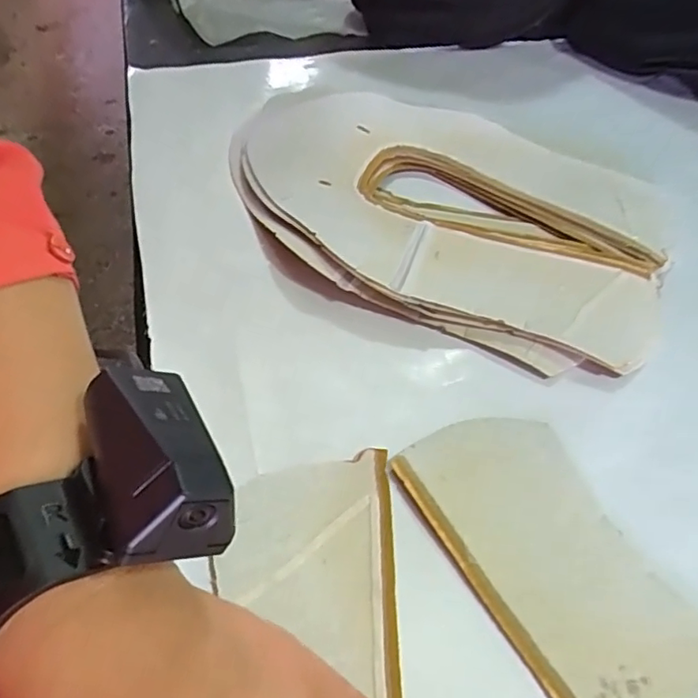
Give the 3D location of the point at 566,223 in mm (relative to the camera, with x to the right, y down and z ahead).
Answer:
(142, -82, 367)

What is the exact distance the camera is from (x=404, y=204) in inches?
15.20

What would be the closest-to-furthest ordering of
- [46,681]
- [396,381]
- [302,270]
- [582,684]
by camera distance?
[46,681], [582,684], [396,381], [302,270]

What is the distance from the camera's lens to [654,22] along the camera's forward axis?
1.761 feet

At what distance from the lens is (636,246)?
354 mm

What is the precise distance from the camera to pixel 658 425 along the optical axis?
0.960 feet

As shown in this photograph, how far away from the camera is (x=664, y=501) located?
266mm

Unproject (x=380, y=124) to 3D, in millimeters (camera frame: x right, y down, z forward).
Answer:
(24, -165, 413)

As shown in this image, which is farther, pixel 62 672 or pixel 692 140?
pixel 692 140

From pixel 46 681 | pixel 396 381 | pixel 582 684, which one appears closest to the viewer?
pixel 46 681

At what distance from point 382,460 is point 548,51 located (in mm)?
498

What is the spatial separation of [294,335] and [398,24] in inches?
16.37

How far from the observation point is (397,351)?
311 millimetres

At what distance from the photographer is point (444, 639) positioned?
0.731 feet

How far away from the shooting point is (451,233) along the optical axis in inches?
13.72

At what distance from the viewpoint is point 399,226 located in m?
0.349

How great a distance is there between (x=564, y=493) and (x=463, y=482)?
0.153 feet

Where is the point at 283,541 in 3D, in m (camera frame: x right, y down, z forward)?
(-0.028, 0.083, 0.242)

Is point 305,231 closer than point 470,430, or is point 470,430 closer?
point 470,430

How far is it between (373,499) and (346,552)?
26 millimetres

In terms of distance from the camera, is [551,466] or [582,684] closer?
[582,684]

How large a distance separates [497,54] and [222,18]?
286mm

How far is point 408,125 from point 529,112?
0.474 feet
